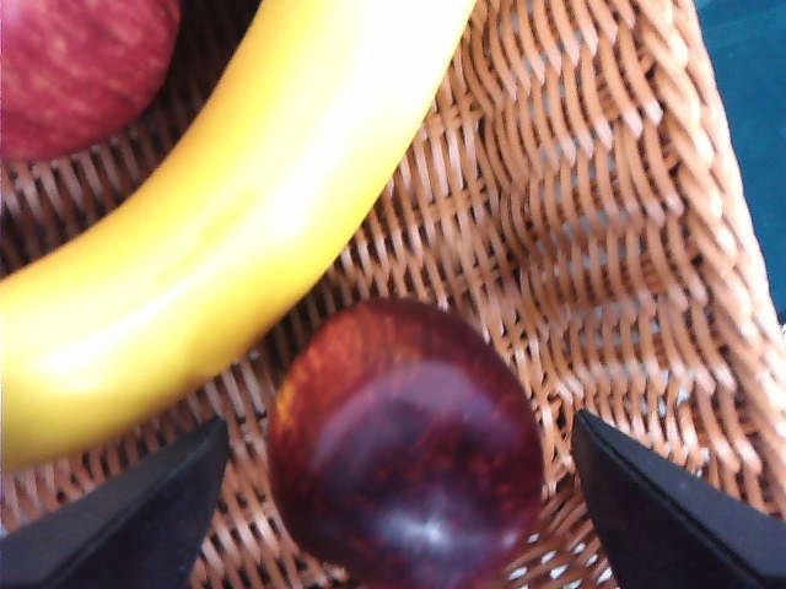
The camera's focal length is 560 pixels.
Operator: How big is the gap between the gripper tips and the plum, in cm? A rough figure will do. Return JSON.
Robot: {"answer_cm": 2}
